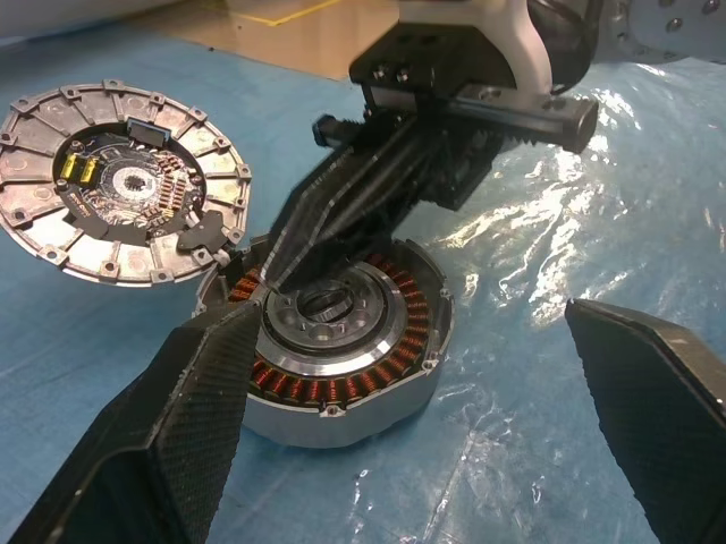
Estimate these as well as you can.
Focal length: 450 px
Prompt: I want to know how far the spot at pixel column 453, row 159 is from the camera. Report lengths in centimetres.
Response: Roughly 15.0 centimetres.

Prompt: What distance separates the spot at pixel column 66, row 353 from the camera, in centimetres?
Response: Roughly 18.2 centimetres.

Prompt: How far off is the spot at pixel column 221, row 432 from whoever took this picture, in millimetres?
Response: Roughly 78 millimetres.

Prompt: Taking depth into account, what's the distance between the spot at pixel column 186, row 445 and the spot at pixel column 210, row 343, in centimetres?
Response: Roughly 1.7 centimetres.

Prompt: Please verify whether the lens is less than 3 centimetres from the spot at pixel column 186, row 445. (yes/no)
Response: No.

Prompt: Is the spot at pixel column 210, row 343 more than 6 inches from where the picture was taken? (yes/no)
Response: No.

